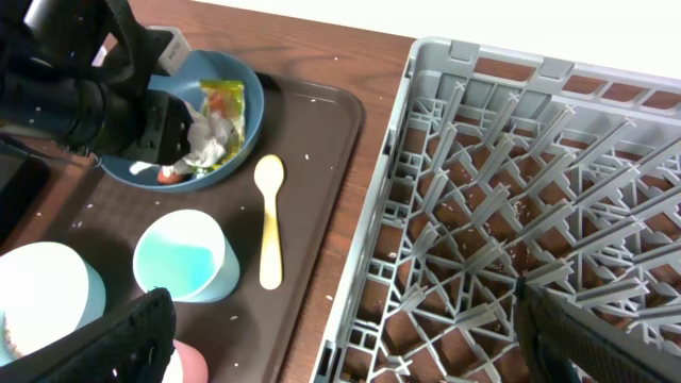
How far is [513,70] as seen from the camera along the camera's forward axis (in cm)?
37.5

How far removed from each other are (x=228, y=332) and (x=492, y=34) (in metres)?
0.49

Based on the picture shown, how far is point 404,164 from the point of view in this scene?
39.6cm

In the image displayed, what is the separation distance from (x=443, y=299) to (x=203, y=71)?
400 millimetres

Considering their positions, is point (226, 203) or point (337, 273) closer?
point (337, 273)

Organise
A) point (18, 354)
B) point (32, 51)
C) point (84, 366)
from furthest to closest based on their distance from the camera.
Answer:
point (18, 354) → point (32, 51) → point (84, 366)

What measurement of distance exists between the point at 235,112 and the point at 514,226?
13.53 inches

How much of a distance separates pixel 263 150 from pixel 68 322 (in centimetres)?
26.7

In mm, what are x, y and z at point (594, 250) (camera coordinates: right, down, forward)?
(250, 59, 332)

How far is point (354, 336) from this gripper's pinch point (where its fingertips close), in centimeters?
25.0

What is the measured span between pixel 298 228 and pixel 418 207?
134mm

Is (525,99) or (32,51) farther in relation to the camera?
(525,99)

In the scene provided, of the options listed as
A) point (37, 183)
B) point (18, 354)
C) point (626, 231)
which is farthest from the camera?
point (37, 183)

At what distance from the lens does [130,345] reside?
0.250 ft

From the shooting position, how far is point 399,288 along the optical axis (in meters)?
0.34

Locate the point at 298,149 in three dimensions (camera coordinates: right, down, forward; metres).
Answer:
(-0.048, -0.050, 0.426)

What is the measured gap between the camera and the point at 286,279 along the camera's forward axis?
0.35m

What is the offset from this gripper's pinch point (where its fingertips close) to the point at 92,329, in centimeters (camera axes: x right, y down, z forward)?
(-4.9, -0.7, -2.6)

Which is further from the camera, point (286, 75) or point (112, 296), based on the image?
point (286, 75)

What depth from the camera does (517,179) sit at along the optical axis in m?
0.39

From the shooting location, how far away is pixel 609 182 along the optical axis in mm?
326

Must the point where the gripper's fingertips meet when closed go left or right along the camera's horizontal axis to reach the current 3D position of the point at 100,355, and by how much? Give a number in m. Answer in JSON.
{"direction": "left", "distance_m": 0.046}

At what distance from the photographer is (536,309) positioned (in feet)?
0.28

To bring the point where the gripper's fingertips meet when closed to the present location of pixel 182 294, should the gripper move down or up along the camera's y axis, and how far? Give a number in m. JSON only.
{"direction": "down", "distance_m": 0.059}

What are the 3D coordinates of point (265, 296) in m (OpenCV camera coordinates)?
(-0.072, 0.108, 0.348)

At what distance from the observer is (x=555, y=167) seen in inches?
12.93

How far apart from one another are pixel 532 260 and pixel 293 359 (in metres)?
0.26
